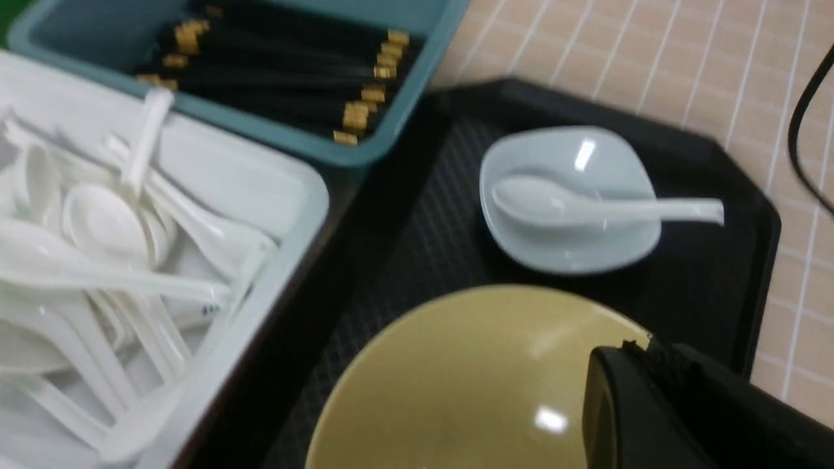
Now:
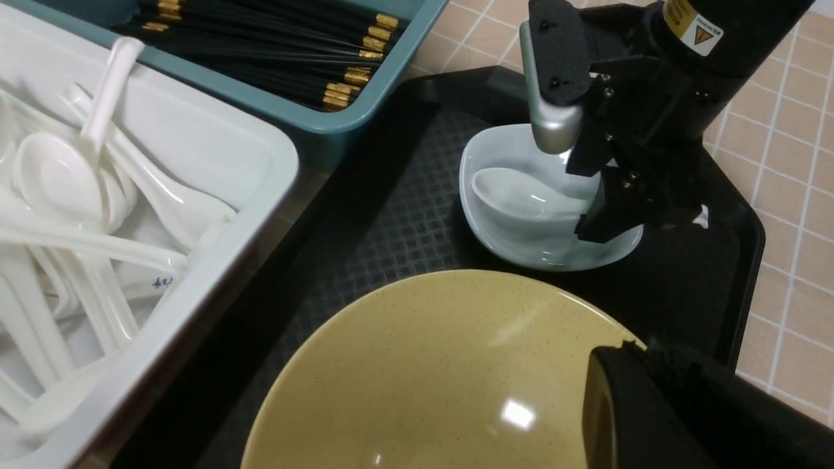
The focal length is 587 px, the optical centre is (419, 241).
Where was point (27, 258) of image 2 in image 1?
[83, 298]
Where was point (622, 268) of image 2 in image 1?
[643, 265]
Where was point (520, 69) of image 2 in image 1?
[530, 76]
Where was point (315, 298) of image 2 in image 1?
[352, 316]
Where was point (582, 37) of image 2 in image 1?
moved
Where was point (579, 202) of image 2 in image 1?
[598, 203]
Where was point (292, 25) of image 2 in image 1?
[307, 47]
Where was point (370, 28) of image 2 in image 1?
[383, 45]
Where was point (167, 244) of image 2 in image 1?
[210, 273]
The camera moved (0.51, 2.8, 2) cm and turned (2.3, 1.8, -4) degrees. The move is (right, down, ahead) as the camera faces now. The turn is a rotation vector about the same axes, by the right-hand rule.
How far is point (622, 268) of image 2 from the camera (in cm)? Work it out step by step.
Same point in image 1: (643, 265)
Lens distortion: small
Without the rotation = (643, 265) rotated by (-2.3, -1.8, 4) degrees = (620, 303)
Shift in y = 303 − 268 = 35 px
Pixels from centre = 303 − 241 = 62 px
Depth = (focal length × move down − pixels from centre × move ahead) / shift = (587 × 2.8 − 62 × 2) / 35 = (1643.6 − 124) / 35 = 1519.6 / 35 = 43.4 cm
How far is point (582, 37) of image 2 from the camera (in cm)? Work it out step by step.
Same point in image 1: it moved, so can't triangulate
Depth ≈ 29.6 cm
